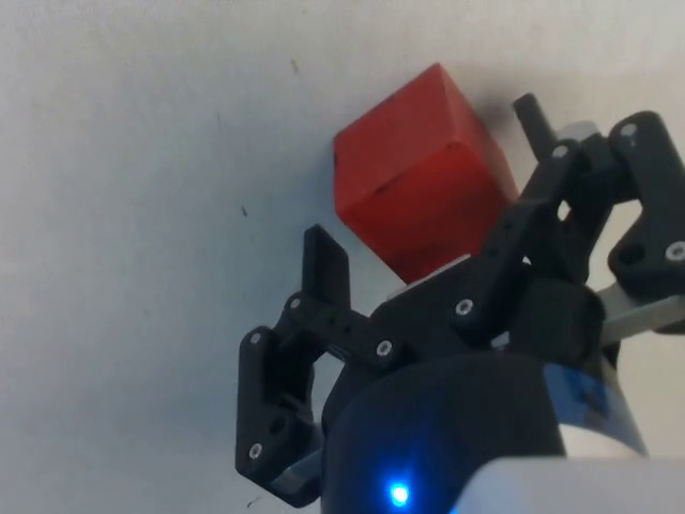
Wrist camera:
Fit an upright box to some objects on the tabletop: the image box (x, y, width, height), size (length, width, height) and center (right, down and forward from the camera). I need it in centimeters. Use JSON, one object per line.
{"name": "red cube", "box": [334, 64, 184, 219], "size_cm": [4.9, 4.4, 5.2], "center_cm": [2.9, -3.2, 23.6]}

